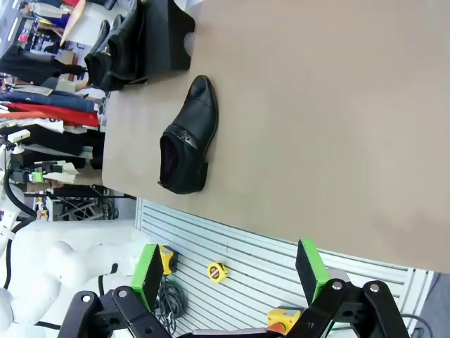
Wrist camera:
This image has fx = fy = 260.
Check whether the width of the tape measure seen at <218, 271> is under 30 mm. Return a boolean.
False
